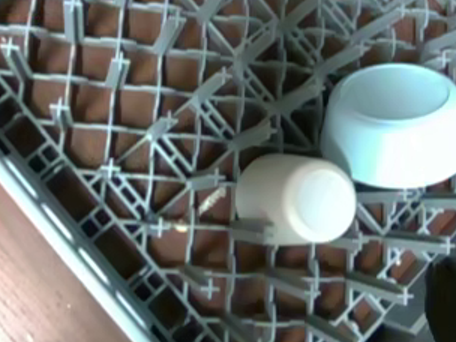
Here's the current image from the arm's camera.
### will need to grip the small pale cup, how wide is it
approximately 6.6 cm

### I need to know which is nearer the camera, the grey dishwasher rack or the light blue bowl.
the light blue bowl

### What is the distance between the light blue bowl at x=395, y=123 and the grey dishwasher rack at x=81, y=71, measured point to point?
approximately 25.7 cm

